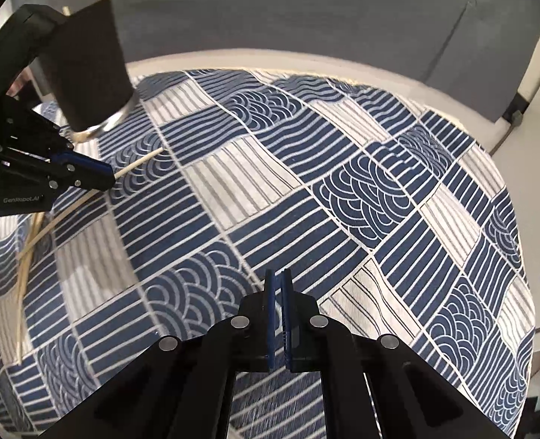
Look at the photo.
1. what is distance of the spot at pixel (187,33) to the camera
27.1 centimeters
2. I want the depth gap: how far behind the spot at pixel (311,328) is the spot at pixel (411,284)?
6.9 centimeters
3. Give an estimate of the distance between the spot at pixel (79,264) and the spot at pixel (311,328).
18.1 centimeters
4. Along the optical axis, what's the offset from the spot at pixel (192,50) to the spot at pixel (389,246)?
-14.5 centimeters
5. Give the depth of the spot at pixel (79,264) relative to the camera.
13.8 centimeters
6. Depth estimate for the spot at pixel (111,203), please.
16.7 centimeters
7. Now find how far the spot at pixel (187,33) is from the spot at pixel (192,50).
3.7 centimeters
